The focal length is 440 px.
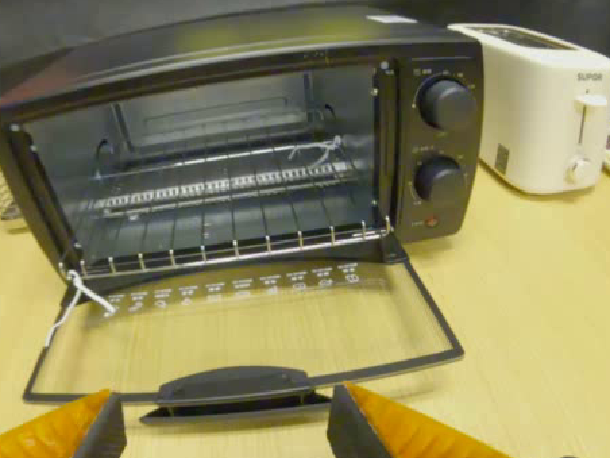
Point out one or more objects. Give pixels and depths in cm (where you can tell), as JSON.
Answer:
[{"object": "black toaster oven", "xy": [243, 138], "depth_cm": 49.3}, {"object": "wire rack", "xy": [231, 200]}, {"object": "white pop-up toaster", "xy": [549, 111], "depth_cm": 34.9}]

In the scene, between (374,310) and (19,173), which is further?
(374,310)

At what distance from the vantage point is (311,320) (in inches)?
12.17

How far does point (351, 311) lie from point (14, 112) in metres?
0.278

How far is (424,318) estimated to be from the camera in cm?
30.3

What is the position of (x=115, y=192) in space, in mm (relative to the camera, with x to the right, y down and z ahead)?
(-183, -42, 401)

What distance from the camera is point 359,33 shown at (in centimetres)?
26.6

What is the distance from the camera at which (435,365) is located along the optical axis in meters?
0.219

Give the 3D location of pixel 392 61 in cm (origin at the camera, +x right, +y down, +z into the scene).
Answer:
(5.8, -11.8, 25.4)

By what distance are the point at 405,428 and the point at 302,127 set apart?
42.7 cm

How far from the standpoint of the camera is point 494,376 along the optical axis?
254mm

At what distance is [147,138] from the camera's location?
0.491 m

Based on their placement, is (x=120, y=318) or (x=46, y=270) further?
(x=46, y=270)

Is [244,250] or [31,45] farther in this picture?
[31,45]

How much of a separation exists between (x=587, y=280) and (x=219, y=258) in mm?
312

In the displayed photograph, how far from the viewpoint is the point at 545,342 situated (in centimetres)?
27.1

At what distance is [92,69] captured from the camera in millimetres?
260

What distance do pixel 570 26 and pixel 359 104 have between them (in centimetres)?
70.1
